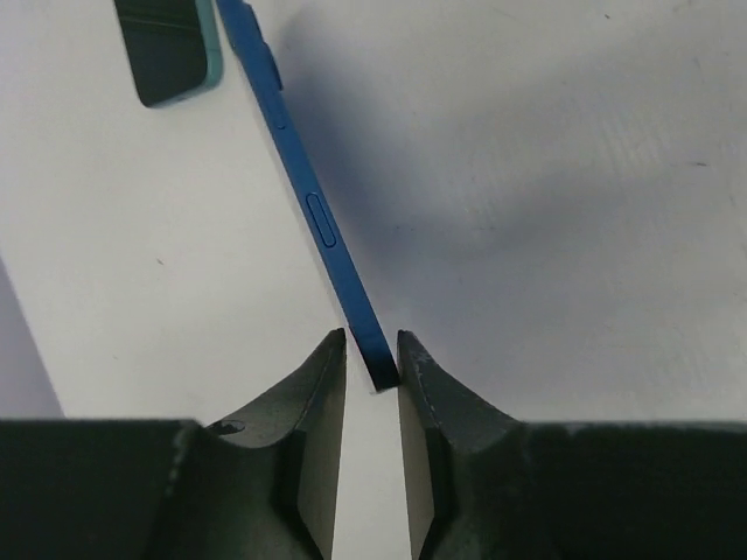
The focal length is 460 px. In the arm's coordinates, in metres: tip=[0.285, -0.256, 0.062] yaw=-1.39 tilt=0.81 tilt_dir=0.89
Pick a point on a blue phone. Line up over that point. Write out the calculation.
Blue phone: pixel (250, 47)
Where the gripper would land: (437, 301)
Offset right in the image ≈ -0.040 m
Offset up in the image ≈ 0.090 m
Image right, in the arm's axes = (cos(yaw), sin(yaw)) = (cos(-1.39), sin(-1.39)) = (0.180, -0.984)
Image up, in the arm's axes = (-sin(yaw), cos(yaw)) = (0.984, 0.180)
Move = offset right * image right + offset up * image up = -0.040 * (0.180, -0.984) + 0.090 * (0.984, 0.180) = (0.081, 0.056) m
Target = tip + move = (0.285, -0.256) + (0.081, 0.056) = (0.366, -0.200) m
Length of the move = sqrt(0.081^2 + 0.056^2) = 0.098 m
Lined up already (within 0.02 m)? 0.098 >= 0.02, so no
